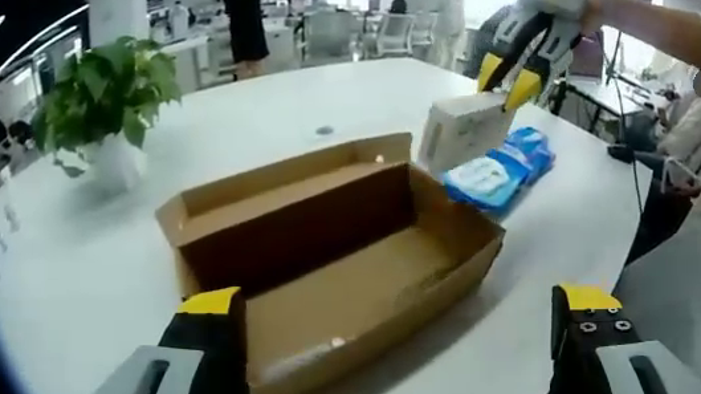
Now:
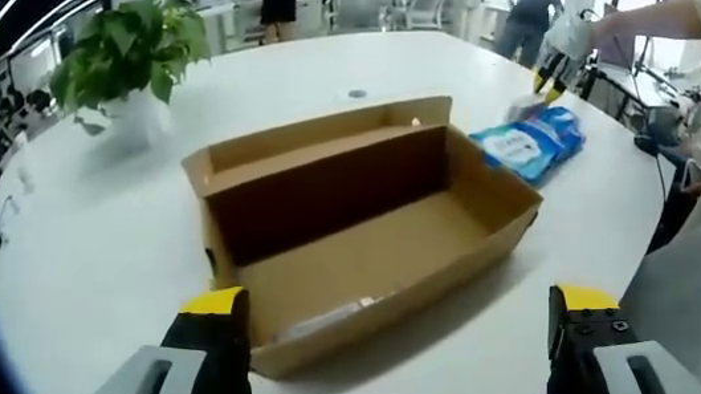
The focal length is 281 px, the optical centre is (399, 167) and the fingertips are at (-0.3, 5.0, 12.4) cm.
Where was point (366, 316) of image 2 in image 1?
[337, 356]
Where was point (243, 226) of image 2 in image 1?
[217, 272]
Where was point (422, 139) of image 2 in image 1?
[385, 177]
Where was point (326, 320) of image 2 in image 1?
[301, 361]
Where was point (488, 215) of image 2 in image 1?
[455, 247]
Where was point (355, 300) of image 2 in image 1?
[328, 341]
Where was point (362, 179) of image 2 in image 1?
[329, 221]
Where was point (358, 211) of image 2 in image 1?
[329, 251]
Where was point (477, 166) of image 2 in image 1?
[440, 201]
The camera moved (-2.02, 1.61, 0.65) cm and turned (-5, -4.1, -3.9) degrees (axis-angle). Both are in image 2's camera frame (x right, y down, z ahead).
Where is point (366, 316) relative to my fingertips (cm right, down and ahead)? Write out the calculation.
Same point in image 1: (337, 356)
Lens distortion: too large to triangulate
Depth by eye: about 16.8 cm
Right of the camera: about -2.2 cm
Down from the camera: about 9.9 cm
Offset = (right, down, depth) - fingertips = (-2.2, 9.9, 16.8) - (-0.3, 5.0, 12.4) = (-1.9, 4.9, 4.4) cm
Is that point where the fingertips would close? no
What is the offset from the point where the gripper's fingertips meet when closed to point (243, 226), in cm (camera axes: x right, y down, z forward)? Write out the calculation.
Same point in image 1: (217, 272)
Lens distortion: too large to triangulate
Depth by eye: about 24.5 cm
Right of the camera: about -15.7 cm
Down from the camera: about 5.8 cm
Offset = (right, down, depth) - fingertips = (-15.7, 5.8, 24.5) - (-0.3, 5.0, 12.4) = (-15.4, 0.8, 12.1) cm
Is that point where the fingertips would close? no
